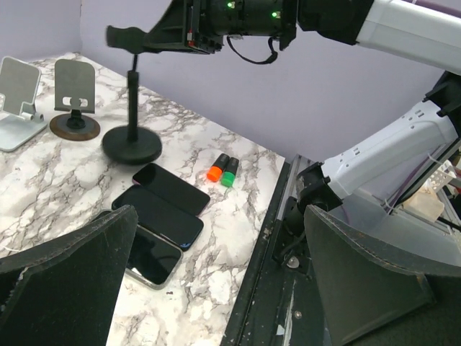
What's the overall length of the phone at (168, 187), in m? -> Approximately 0.146 m.
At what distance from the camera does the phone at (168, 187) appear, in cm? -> 54.8 cm or so.
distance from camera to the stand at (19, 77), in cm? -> About 48.6 cm from the camera.
